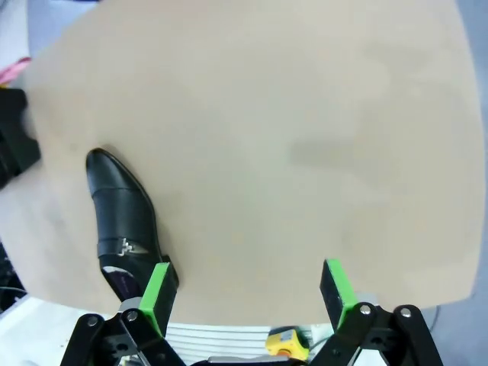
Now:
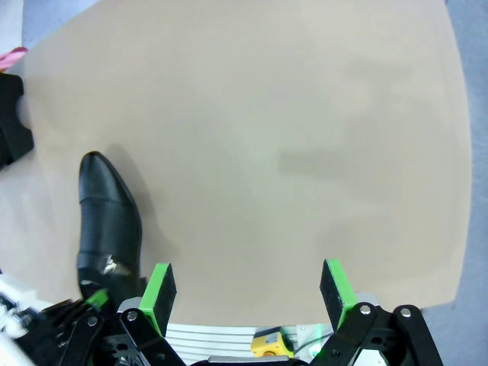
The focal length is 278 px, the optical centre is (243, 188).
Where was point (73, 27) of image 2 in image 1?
[69, 37]
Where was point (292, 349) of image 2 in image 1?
[307, 346]
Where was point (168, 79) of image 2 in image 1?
[163, 81]
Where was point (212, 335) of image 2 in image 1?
[227, 333]
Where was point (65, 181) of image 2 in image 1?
[73, 188]
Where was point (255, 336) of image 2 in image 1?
[270, 334]
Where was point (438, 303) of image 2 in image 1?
[453, 299]
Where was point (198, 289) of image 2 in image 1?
[207, 289]
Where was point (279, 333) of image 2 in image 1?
[294, 331]
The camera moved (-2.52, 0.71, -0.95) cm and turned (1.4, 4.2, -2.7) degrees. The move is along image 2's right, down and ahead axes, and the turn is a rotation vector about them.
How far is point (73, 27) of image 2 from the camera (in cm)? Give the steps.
In image 1: (69, 37)
Lens distortion: too large to triangulate
Estimated depth ~ 36.2 cm
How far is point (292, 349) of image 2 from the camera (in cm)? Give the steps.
In image 1: (307, 346)
Lens distortion: too large to triangulate
Estimated depth ~ 58.6 cm
